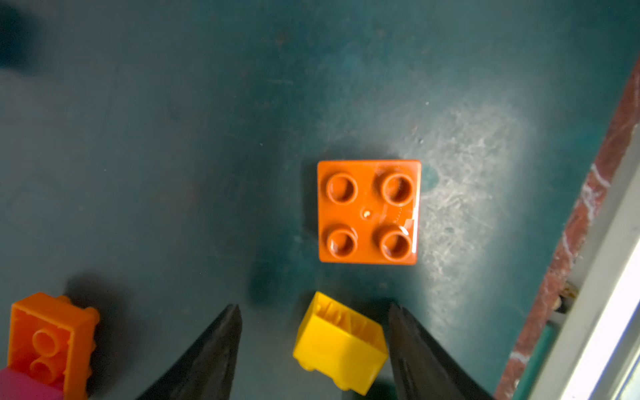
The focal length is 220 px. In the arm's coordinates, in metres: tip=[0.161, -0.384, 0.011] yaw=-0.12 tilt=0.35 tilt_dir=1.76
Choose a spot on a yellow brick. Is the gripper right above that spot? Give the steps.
Yellow brick: pixel (340, 345)
Spot straight below the gripper: (316, 320)
Offset right in the picture ≈ 0.010 m
Offset up in the picture ≈ 0.002 m
Picture right, in the arm's axes = (cos(yaw), sin(yaw)) = (cos(-0.12), sin(-0.12)) = (0.993, -0.120)
Picture up, in the arm's axes = (-sin(yaw), cos(yaw)) = (0.120, 0.993)
Move = offset right × picture right + offset up × picture up = 0.010 × (0.993, -0.120) + 0.002 × (0.120, 0.993) = (0.010, 0.001) m
New position = tip + move = (0.161, -0.384) + (0.010, 0.001) = (0.171, -0.383) m
Distance to move = √(0.010² + 0.001²) = 0.010 m
Lined up (within 0.02 m)? 0.010 < 0.02, so yes
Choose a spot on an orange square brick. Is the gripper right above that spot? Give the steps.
Orange square brick: pixel (369, 212)
Spot straight below the gripper: (316, 320)
Offset right in the picture ≈ 0.018 m
Offset up in the picture ≈ 0.048 m
Picture right, in the arm's axes = (cos(yaw), sin(yaw)) = (cos(-0.12), sin(-0.12)) = (0.993, -0.120)
Picture up, in the arm's axes = (-sin(yaw), cos(yaw)) = (0.120, 0.993)
Move = offset right × picture right + offset up × picture up = 0.018 × (0.993, -0.120) + 0.048 × (0.120, 0.993) = (0.024, 0.046) m
New position = tip + move = (0.161, -0.384) + (0.024, 0.046) = (0.185, -0.338) m
Distance to move = √(0.024² + 0.046²) = 0.052 m
Lined up (within 0.02 m)? 0.052 ≥ 0.02, so no
